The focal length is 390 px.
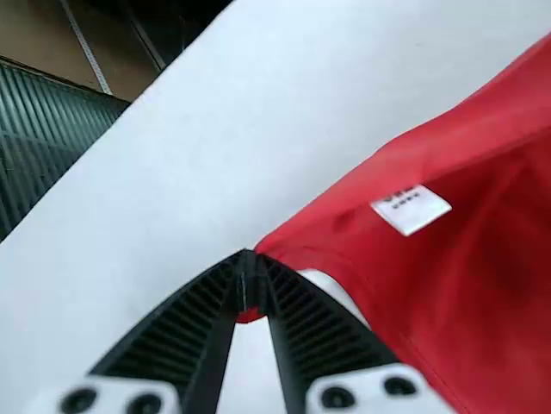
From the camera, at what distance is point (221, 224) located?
317 millimetres

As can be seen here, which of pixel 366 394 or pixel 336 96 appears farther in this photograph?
pixel 336 96

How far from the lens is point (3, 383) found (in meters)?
0.41

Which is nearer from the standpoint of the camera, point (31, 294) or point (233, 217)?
point (233, 217)

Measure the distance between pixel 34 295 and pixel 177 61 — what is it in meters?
0.28

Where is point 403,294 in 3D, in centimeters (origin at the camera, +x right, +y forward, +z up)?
(7.8, 23.8, -5.3)

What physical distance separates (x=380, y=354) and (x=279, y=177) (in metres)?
0.22

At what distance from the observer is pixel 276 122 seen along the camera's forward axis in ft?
1.01

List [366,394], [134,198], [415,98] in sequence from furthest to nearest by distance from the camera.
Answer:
1. [134,198]
2. [415,98]
3. [366,394]

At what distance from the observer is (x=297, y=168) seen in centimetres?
29.4

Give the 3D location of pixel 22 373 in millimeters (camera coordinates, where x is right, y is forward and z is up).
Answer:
(-261, 401, -171)

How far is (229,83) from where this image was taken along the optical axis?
332 mm

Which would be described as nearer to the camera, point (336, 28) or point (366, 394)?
point (366, 394)

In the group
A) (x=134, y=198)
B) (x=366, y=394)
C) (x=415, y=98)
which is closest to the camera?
(x=366, y=394)

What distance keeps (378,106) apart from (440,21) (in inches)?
2.64

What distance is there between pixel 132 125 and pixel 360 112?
0.729 feet

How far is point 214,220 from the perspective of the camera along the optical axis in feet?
1.05

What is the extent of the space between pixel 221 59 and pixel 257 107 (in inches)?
2.41

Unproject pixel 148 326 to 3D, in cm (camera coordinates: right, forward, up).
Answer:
(-3.1, 9.5, -2.9)

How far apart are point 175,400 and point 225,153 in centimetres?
26.6

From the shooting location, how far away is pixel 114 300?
0.36 meters

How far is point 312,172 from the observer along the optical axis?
28.9 centimetres

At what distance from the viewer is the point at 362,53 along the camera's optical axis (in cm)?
28.3
